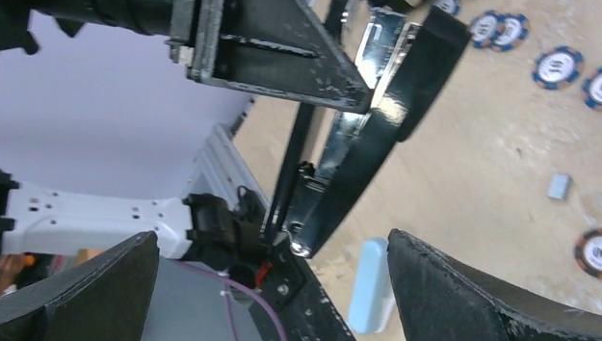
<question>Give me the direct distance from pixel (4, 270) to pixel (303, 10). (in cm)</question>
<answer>165.7 centimeters.</answer>
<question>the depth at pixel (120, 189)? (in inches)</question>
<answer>31.4 inches.</answer>
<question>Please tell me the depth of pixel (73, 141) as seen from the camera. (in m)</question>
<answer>0.696 meters.</answer>
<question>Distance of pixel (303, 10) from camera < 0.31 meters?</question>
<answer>Yes.</answer>
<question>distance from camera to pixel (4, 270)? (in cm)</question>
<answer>140.1 centimeters.</answer>
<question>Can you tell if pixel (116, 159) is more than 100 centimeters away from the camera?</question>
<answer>No.</answer>
